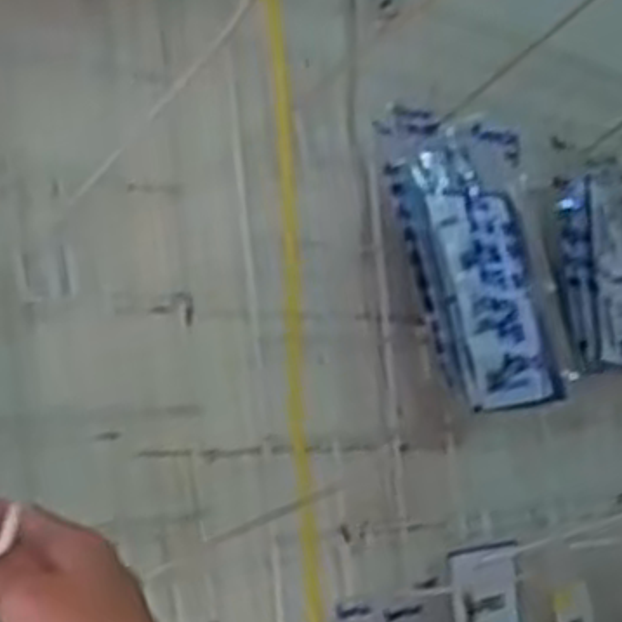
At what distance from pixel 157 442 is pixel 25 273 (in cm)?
11.4

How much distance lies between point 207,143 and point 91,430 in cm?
17.7

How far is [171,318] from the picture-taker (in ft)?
2.111

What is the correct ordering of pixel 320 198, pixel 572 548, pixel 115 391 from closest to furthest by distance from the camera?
pixel 115 391, pixel 320 198, pixel 572 548

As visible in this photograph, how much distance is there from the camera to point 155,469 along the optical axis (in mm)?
626

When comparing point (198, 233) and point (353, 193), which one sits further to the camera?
point (353, 193)

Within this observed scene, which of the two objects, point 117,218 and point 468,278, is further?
point 468,278

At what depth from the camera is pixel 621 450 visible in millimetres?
922

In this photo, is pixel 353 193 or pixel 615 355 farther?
pixel 615 355

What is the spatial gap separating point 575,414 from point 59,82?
1.523 feet

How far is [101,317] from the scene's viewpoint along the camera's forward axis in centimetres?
60.8

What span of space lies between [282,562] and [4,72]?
29.5 cm

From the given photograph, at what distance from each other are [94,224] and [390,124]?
21.3 cm

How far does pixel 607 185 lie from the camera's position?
898mm

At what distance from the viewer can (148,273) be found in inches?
25.38

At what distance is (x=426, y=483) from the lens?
75.8 centimetres

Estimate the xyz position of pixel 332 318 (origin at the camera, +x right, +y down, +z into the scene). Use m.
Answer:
(0.013, 0.005, 0.729)

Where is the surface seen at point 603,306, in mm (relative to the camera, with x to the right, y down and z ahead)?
(207, -2, 865)

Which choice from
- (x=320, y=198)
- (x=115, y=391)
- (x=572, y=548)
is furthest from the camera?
(x=572, y=548)

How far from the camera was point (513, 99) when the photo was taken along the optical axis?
0.867 m

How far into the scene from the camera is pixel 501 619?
777 mm

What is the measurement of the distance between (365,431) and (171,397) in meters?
0.146

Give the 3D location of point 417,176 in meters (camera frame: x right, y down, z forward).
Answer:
(0.064, -0.080, 0.745)
